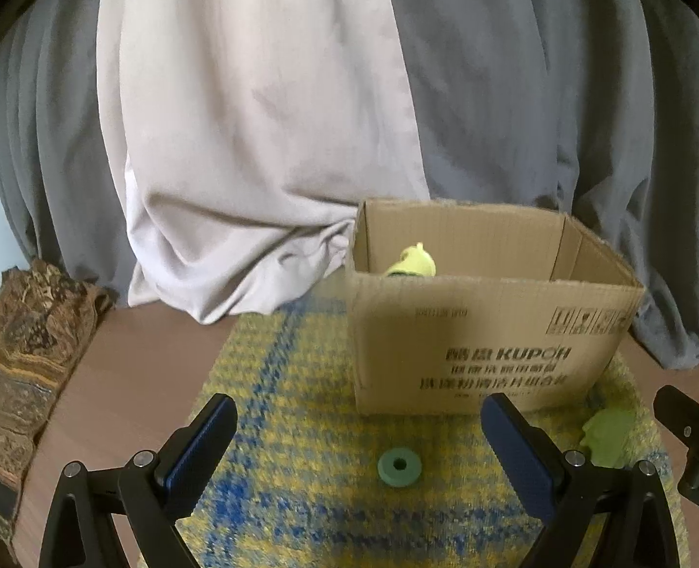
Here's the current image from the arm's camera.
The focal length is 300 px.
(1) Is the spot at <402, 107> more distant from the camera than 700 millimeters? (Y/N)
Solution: N
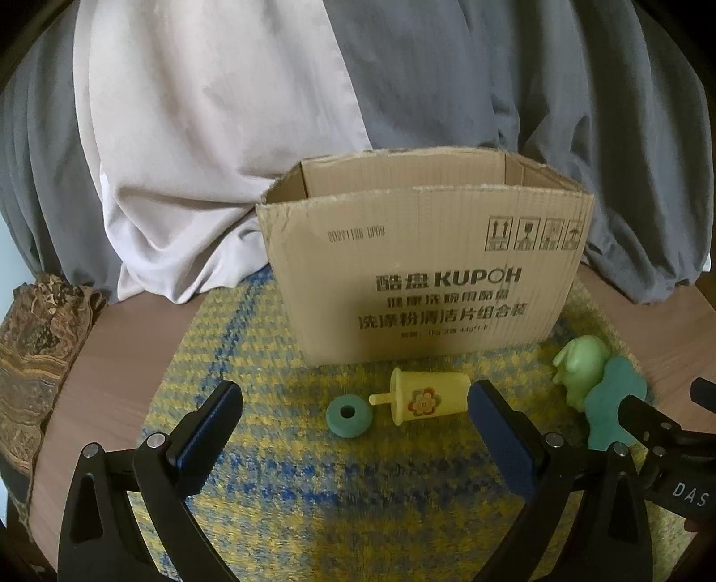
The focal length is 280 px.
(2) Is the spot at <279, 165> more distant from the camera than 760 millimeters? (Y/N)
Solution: N
